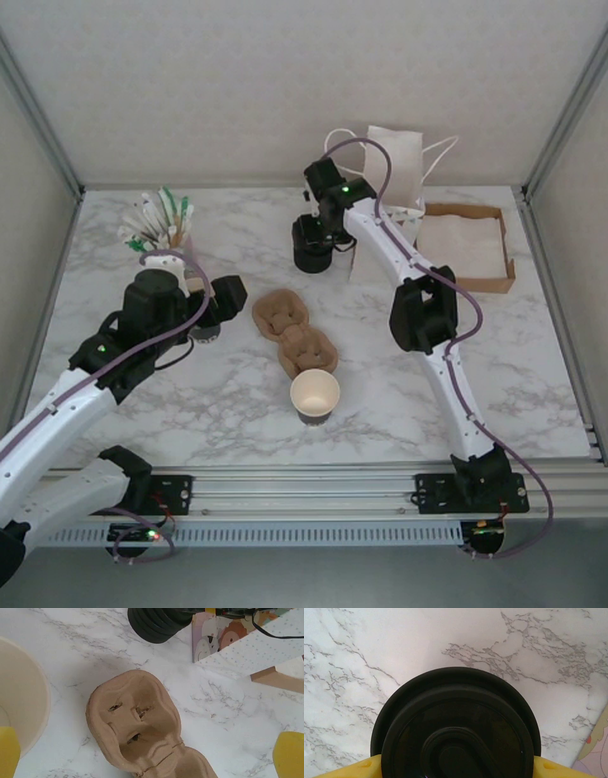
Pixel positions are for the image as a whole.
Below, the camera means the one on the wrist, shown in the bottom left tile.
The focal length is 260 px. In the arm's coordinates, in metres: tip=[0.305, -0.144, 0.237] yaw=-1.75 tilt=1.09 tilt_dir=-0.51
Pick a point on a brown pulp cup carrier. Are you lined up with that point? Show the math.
Brown pulp cup carrier: at (138, 736)
Spot straight below the gripper: (35, 775)
Gap right in the picture ≈ 0.113 m
Gap up in the picture ≈ 0.051 m
Picture right, in the arm's axes = (cos(yaw), sin(yaw)) = (cos(-1.75), sin(-1.75)) = (-0.178, -0.984)
Picture up, in the arm's axes = (-sin(yaw), cos(yaw)) = (0.984, -0.178)
Move = gap right × picture right + gap up × picture up = 0.113 × (-0.178, -0.984) + 0.051 × (0.984, -0.178) = (0.030, -0.120) m
Goal = tip + move = (0.305, -0.144) + (0.030, -0.120) = (0.335, -0.264) m
Distance to move = √(0.030² + (-0.120)²) = 0.124 m
Lined up (within 0.02 m)? 0.124 ≥ 0.02, so no
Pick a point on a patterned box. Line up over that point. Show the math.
Patterned box: at (230, 635)
Spot straight below the gripper: (35, 775)
Gap right in the picture ≈ 0.240 m
Gap up in the picture ≈ 0.213 m
Picture right, in the arm's axes = (cos(yaw), sin(yaw)) = (cos(-1.75), sin(-1.75)) = (-0.178, -0.984)
Picture up, in the arm's axes = (-sin(yaw), cos(yaw)) = (0.984, -0.178)
Move = gap right × picture right + gap up × picture up = 0.240 × (-0.178, -0.984) + 0.213 × (0.984, -0.178) = (0.167, -0.274) m
Goal = tip + move = (0.305, -0.144) + (0.167, -0.274) = (0.472, -0.418) m
Distance to move = √(0.167² + (-0.274)²) = 0.321 m
Already lined up (within 0.02 m)? 0.321 ≥ 0.02, so no
